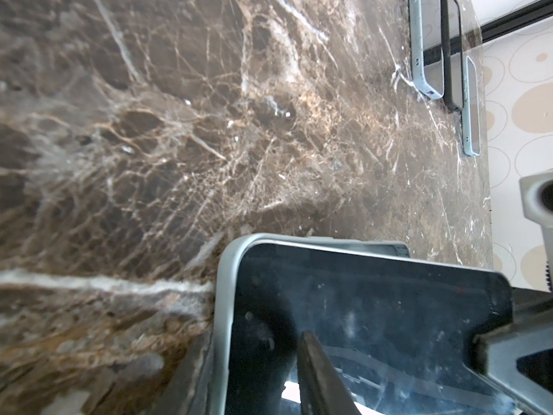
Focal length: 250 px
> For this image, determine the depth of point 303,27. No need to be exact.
The depth is 148 millimeters.
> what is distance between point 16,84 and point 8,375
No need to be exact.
Around 70 millimeters, point to point.
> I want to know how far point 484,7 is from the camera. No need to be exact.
Estimated at 619 millimeters.
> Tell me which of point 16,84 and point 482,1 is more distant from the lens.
It would be point 482,1.
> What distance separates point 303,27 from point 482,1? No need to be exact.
approx 721 millimeters
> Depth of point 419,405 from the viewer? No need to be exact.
125 millimeters from the camera.
